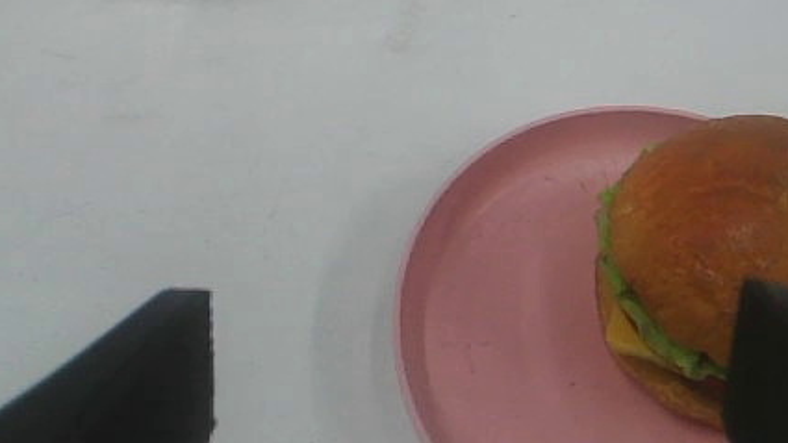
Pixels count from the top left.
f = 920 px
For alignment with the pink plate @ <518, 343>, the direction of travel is right.
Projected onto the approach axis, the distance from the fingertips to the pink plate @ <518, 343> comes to 21.8 cm.
